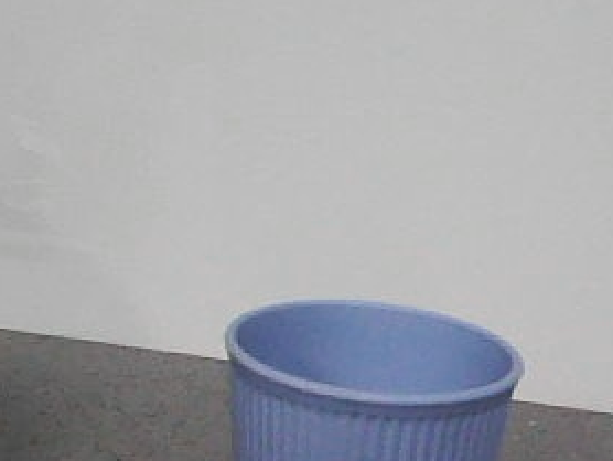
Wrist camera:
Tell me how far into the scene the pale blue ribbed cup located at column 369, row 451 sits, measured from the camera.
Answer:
258 mm
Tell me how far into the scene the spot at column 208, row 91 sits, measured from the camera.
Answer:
564 mm
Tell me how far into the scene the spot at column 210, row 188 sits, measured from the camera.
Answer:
574 mm
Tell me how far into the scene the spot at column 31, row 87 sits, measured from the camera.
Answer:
577 mm
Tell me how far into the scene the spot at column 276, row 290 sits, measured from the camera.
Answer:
581 mm
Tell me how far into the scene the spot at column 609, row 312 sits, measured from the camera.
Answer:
553 mm
